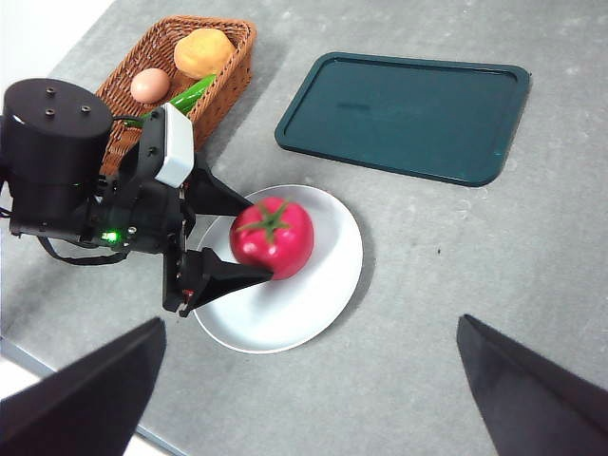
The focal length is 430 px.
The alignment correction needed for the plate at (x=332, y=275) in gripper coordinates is 2.0 centimetres right and 12.5 centimetres down.
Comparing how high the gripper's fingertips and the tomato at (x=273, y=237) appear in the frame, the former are lower.
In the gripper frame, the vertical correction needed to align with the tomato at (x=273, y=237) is 7.9 centimetres down.
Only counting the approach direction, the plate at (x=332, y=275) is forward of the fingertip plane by 26.9 centimetres.
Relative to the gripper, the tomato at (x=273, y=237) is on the left.
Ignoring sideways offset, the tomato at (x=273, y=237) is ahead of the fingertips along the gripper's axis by 25.5 centimetres.
